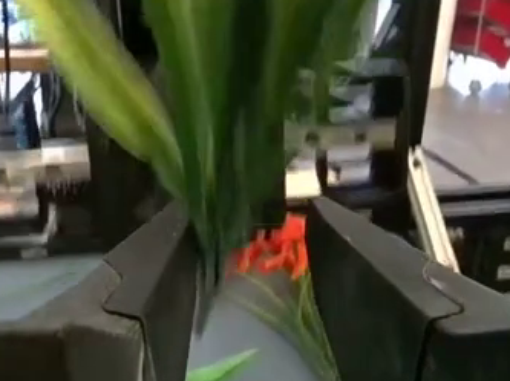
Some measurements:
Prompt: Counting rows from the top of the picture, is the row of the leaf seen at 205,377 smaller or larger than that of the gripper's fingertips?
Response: The row number is larger for the leaf seen at 205,377.

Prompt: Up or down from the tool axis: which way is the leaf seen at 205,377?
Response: In the tool frame, pointing straight at the leaf seen at 205,377 requires the gripper to move down.

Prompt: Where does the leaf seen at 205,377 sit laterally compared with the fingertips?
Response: 1.1 cm to the left to line up with the leaf seen at 205,377.

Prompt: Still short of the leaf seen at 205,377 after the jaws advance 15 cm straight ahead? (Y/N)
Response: Y.

